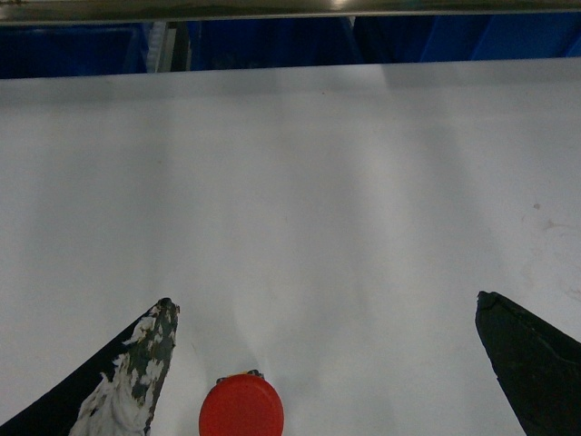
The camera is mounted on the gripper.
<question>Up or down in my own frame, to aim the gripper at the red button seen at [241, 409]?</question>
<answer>Down.</answer>
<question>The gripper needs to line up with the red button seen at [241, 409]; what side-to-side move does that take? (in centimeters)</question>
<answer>3.3cm to the left.</answer>
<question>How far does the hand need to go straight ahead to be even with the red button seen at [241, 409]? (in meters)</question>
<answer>About 0.020m.</answer>
